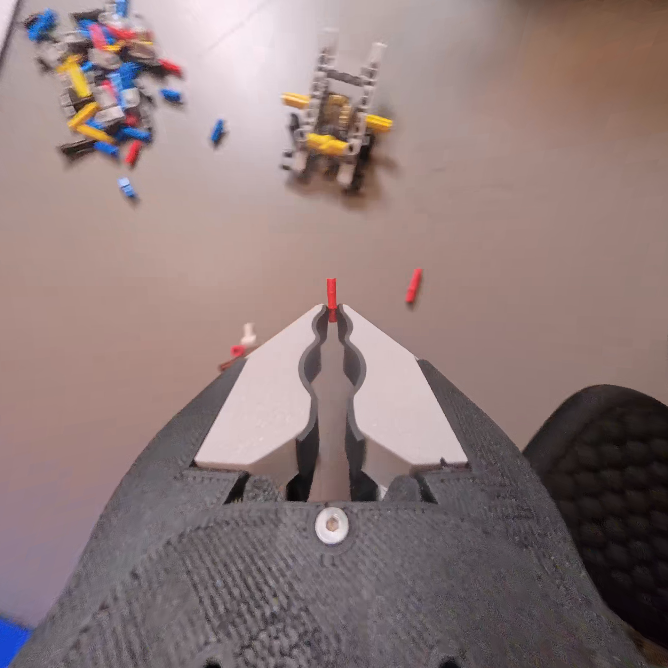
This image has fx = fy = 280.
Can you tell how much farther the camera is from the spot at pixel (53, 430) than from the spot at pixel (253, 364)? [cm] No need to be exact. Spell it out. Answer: ten centimetres
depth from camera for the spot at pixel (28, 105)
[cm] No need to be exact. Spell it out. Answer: nineteen centimetres
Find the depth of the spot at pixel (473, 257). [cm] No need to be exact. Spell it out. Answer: twenty centimetres
